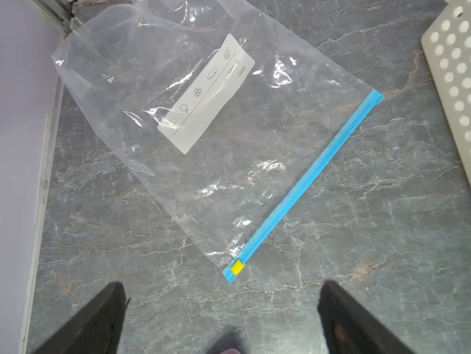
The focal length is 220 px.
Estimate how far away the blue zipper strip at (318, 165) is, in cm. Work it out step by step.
True size: about 26.8 cm
Edge pixels: (226, 278), (379, 92)
Size in the image = sqrt((379 - 226)^2 + (278 - 92)^2) = 241 px
Depth = focal length * true size / size in the image = 220 * 26.8 / 241 = 24.5 cm
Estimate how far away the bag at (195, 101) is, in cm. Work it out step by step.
True size: about 27.1 cm
Edge pixels: (136, 175), (267, 15)
Size in the image = sqrt((267 - 136)^2 + (175 - 15)^2) = 207 px
Depth = focal length * true size / size in the image = 220 * 27.1 / 207 = 28.8 cm
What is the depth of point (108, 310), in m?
0.08
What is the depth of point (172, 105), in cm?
30.8
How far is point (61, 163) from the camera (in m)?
0.33
